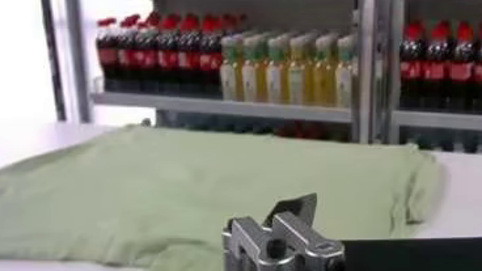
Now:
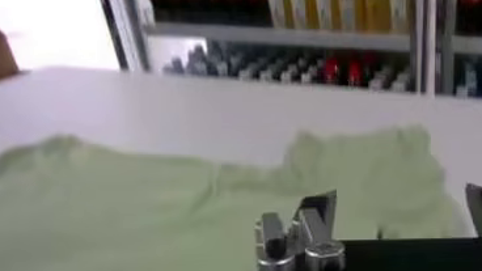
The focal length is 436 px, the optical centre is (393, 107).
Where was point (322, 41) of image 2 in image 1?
[270, 112]
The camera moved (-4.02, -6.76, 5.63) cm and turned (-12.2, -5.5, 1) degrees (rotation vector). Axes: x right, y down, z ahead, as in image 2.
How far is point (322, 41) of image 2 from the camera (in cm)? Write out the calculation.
Match in image 1: (270, 112)
Lens distortion: small
Corrected for the turn = (270, 112) rotated by (12.2, 5.5, -1) degrees = (312, 21)
Parallax in y = 21 − 41 = -20 px
Pixels from centre = 21 − 107 = -86 px
Depth = (focal length × move down − pixels from centre × move ahead) ÷ parallax = (436 × (-6.76) − (-86) × 5.63) ÷ (-20) = (-2947.36 − (-484.18)) ÷ (-20) = -2463.18 ÷ (-20) = 123.2 cm
